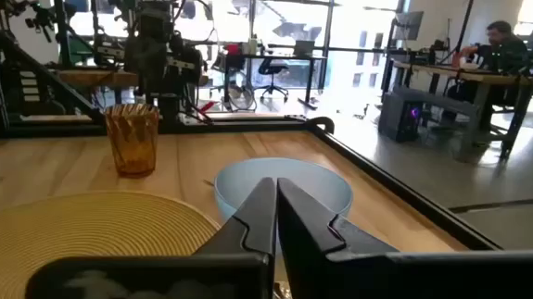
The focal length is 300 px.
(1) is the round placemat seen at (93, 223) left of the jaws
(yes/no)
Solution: yes
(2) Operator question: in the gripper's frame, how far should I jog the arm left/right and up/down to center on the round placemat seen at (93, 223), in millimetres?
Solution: 214 to the left and 177 down
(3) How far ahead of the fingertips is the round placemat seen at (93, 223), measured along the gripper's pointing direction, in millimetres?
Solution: 229
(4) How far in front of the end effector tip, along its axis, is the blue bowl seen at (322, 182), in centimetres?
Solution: 28.2
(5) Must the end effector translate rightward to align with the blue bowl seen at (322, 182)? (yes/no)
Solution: yes
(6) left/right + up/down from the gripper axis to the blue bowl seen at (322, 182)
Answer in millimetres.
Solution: 86 to the right and 146 down
